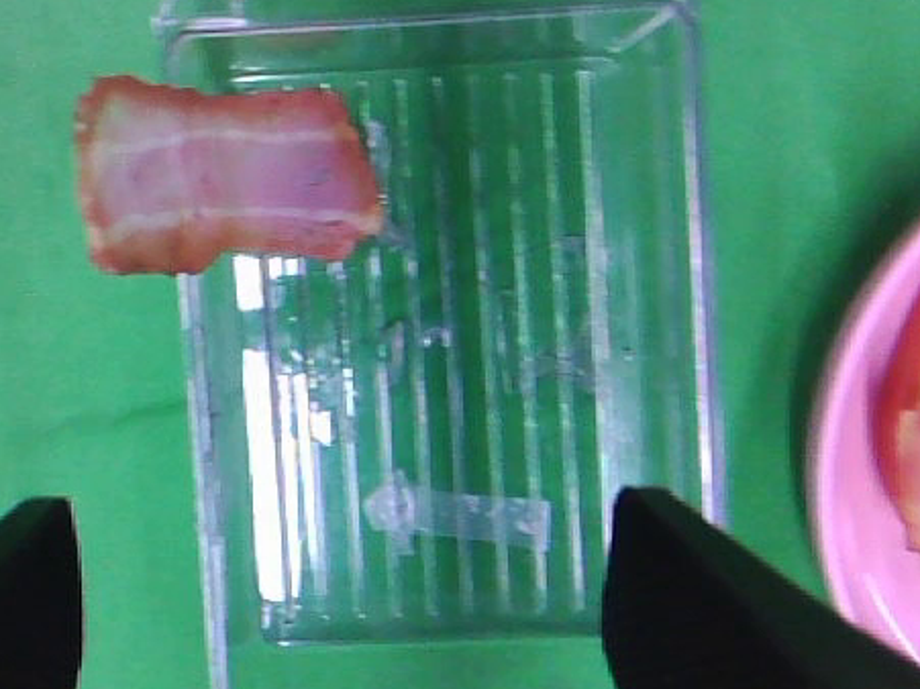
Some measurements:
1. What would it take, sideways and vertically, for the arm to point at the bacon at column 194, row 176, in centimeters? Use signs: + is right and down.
[-3.4, -1.1]
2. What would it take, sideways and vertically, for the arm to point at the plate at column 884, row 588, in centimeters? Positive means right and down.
[+15.9, +10.9]
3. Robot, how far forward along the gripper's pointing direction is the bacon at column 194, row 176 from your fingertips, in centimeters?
15.0
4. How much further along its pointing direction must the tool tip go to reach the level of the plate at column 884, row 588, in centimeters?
14.0
